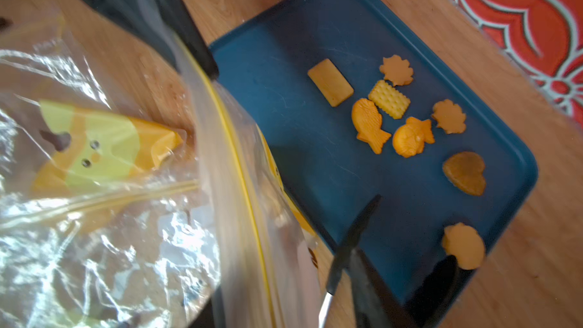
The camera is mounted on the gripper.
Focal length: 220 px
What advance is still needed to bring the fingertips level with the blue tray at 332,22 (centimetres)? Roughly is fine. Say it as you would aloud.
Answer: Twenty-nine centimetres.
how much do i slide the jaws over and up or down so they're lined up on the blue tray at 332,22
[centimetres] Roughly is fine. Say it as you would aloud.
Answer: Four centimetres to the right, nine centimetres up.
